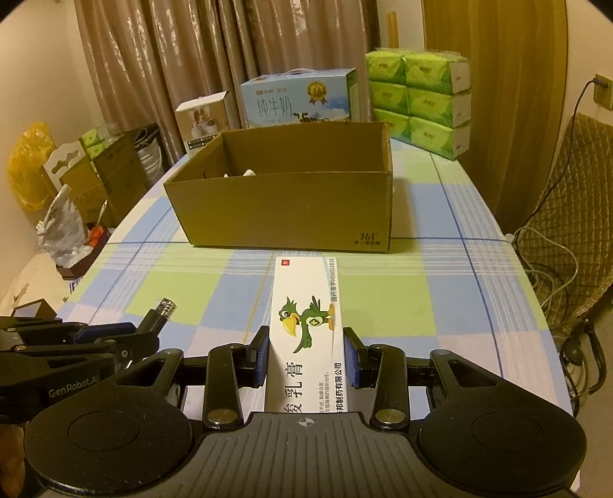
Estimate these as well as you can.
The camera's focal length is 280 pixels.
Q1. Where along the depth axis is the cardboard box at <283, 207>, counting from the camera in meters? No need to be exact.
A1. 0.38

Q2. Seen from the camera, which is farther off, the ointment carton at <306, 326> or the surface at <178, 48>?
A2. surface at <178, 48>

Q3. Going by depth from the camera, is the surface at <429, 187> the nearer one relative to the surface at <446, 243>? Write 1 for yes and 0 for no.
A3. 0

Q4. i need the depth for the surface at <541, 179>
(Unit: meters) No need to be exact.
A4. 0.72

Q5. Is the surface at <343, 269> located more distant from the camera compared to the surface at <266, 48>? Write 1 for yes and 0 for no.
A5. 0

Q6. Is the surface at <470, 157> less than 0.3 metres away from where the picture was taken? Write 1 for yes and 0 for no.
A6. 0

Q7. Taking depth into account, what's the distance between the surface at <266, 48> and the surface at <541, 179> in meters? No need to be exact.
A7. 1.41

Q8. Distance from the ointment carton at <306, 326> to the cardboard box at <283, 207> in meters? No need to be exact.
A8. 0.27

